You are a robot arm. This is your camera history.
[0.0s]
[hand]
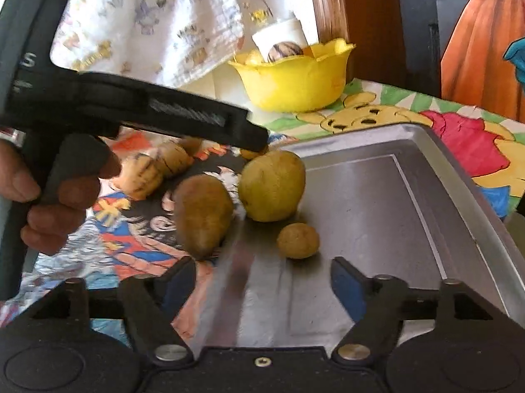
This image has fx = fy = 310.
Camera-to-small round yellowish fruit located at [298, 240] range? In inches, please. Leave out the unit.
8
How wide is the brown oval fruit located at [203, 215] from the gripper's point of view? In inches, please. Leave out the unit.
2
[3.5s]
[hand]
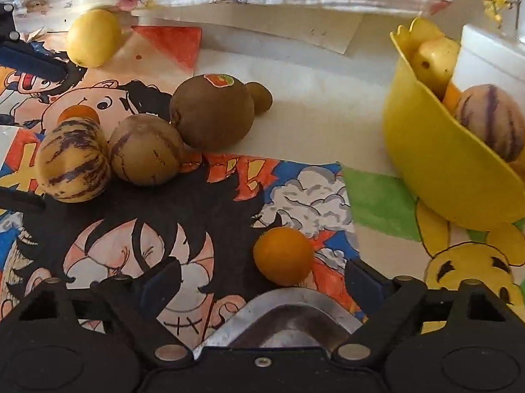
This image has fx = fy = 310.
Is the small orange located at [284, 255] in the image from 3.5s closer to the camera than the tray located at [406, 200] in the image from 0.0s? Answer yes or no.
yes
